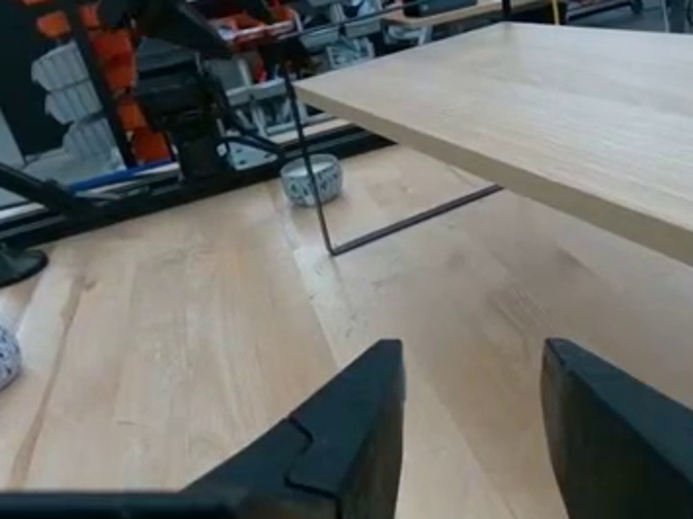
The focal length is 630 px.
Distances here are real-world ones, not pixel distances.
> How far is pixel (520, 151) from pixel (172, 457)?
Roughly 25.3 cm
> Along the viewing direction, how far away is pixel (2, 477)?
Roughly 38.4 cm
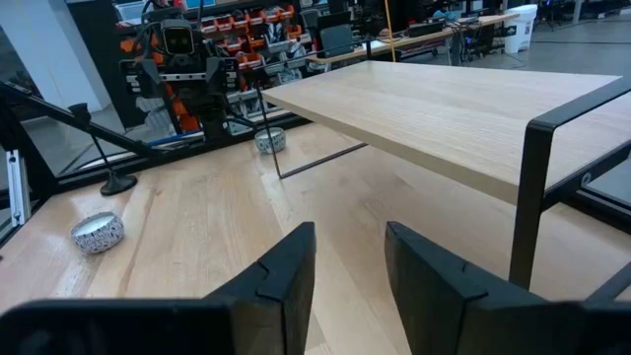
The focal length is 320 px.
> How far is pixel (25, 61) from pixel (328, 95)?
Roughly 459.1 cm
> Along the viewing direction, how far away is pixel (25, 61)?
Roughly 344.7 cm
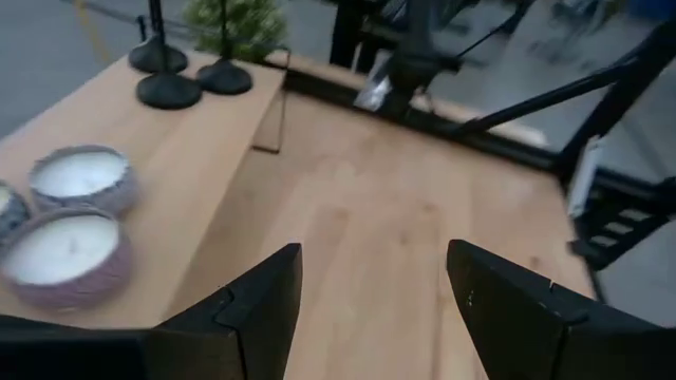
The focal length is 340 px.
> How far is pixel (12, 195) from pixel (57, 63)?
Roughly 252.8 cm
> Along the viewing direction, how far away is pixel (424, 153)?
Roughly 66.5 cm
